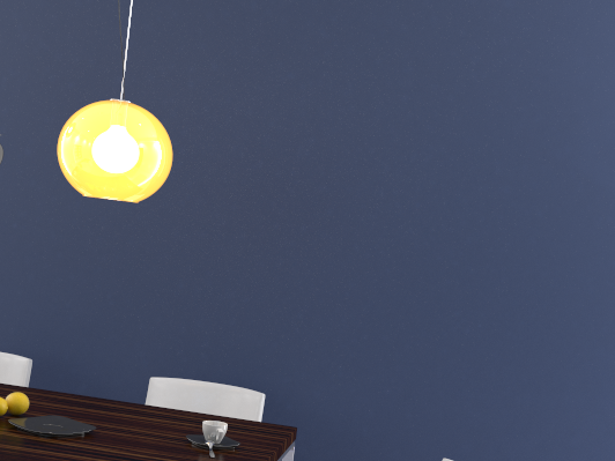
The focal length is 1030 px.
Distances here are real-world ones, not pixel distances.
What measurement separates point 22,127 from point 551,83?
2.46 metres

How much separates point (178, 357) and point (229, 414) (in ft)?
1.85

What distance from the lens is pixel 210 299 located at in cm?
478

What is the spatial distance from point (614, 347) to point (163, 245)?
2.10 m

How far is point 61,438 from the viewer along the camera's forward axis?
3097mm

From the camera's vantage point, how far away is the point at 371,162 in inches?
184

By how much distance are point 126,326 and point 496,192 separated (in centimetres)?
182

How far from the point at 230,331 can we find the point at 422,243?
3.20 feet

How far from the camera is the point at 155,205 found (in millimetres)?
4821

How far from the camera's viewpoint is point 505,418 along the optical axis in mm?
4567

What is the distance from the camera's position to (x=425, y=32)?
4.66 metres

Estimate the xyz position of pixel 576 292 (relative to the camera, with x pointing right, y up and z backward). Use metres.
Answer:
(1.19, -0.28, -4.54)

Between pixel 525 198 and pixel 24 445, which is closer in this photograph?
pixel 24 445

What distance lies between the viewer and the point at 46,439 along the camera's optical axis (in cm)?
306

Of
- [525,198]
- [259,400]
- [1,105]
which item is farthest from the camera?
[1,105]

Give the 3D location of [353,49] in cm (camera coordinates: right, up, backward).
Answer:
(21, 81, -470)

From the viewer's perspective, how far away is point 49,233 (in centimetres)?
490

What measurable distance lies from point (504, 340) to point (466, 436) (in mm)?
469

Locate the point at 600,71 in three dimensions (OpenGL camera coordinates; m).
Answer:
(1.28, 0.69, -4.54)

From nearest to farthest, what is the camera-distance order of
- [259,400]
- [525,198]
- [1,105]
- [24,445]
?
[24,445] < [259,400] < [525,198] < [1,105]

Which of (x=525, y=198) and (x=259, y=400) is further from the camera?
(x=525, y=198)

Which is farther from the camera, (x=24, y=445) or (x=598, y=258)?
(x=598, y=258)

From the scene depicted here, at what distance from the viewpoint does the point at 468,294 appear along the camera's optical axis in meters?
4.60
